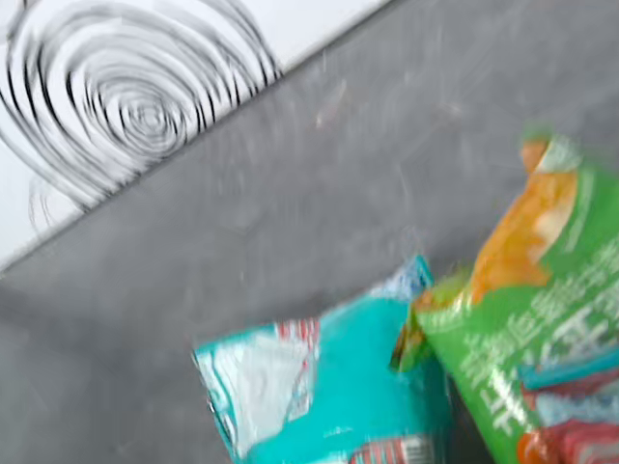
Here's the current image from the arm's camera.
quick q: point (330, 7) farther from cam than point (568, 257)? Answer yes or no.
yes

Estimate how far from the lens point (400, 214) is.
about 38.5 cm

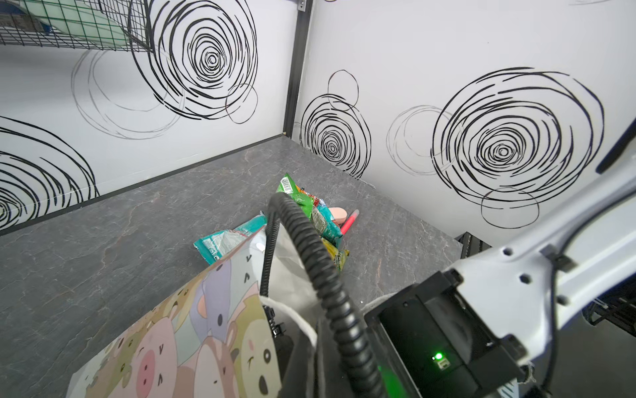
quick q: point (324, 340) farther from cam than point (325, 226)? Answer yes or no.
no

Estimate how far from the lens point (384, 54) is.
about 62.5 cm

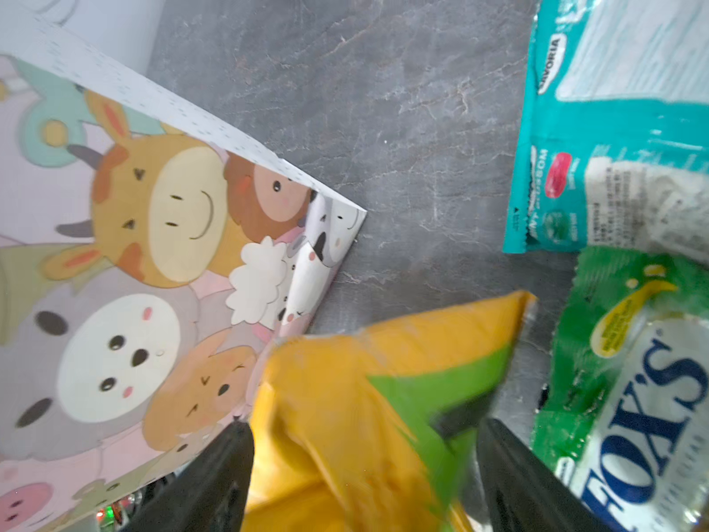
quick q: point (72, 187) farther from cam than point (543, 138)? Answer yes or no.
no

Estimate how far from the lens point (435, 159) is.
about 19.7 cm

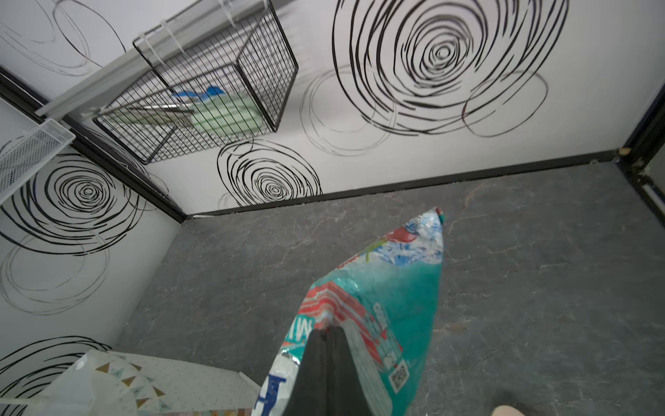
quick q: point (421, 209) farther from cam than point (323, 26)? Answer yes or no.
yes

Estimate how far from the lens point (578, 109) is.
about 38.9 cm

